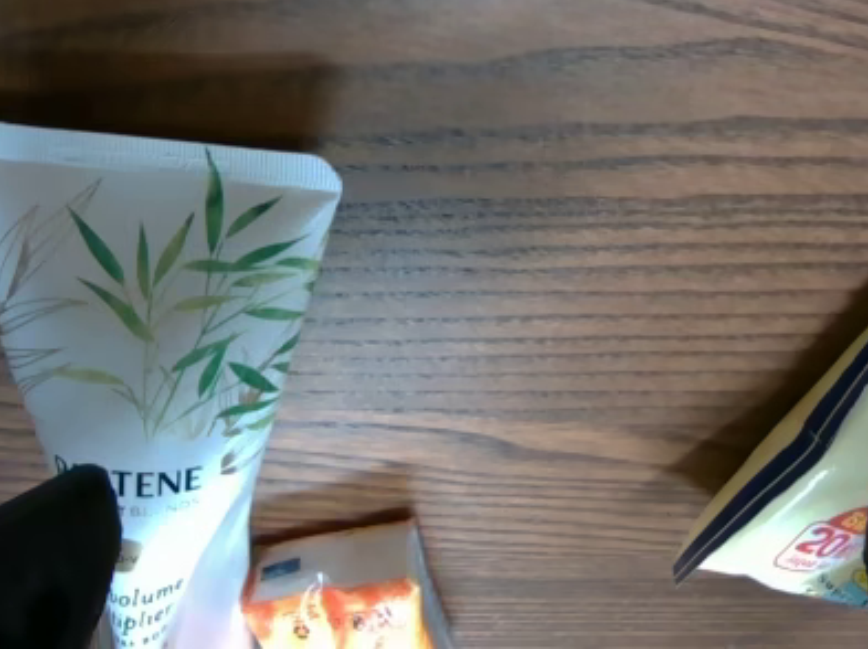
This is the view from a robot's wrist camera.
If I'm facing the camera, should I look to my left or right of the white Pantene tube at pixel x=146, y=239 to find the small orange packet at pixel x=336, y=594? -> left
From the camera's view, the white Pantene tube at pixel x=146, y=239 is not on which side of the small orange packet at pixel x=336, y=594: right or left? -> right
